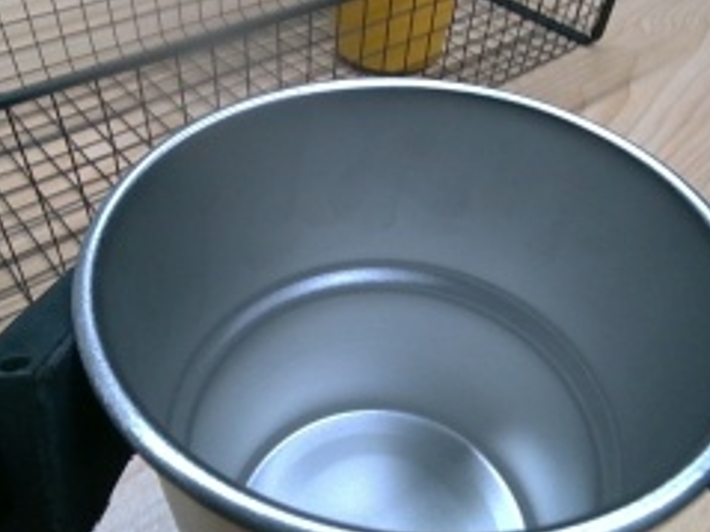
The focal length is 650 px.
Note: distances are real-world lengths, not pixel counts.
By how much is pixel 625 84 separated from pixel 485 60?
0.248ft

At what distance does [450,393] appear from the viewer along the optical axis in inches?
5.16

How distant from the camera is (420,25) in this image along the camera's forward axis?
0.316 meters

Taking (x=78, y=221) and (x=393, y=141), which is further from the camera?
(x=78, y=221)

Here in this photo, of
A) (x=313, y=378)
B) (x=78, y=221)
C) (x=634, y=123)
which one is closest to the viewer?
(x=313, y=378)

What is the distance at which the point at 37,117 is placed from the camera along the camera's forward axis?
295mm

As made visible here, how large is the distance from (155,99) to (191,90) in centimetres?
1.9

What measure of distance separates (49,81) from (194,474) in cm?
15.4

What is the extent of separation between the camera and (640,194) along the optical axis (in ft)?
0.268

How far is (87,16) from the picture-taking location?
1.192 ft

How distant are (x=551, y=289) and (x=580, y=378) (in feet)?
0.046

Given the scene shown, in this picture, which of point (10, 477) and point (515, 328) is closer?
point (10, 477)

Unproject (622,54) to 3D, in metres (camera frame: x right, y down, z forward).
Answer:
(0.154, -0.122, 0.373)

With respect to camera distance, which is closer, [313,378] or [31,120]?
[313,378]

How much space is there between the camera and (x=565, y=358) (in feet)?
0.332

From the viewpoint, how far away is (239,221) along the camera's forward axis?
0.307 ft

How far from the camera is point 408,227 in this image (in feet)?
0.349

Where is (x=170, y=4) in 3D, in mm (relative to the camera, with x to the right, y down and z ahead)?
(-112, -158, 381)

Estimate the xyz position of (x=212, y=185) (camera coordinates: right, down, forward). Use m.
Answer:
(-0.019, -0.011, 0.087)

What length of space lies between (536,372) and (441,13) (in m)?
0.256

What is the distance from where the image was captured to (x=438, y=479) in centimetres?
12.7

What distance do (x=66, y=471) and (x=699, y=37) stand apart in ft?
1.435

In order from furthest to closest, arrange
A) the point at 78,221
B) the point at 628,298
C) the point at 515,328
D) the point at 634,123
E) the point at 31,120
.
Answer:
the point at 634,123 → the point at 31,120 → the point at 78,221 → the point at 515,328 → the point at 628,298
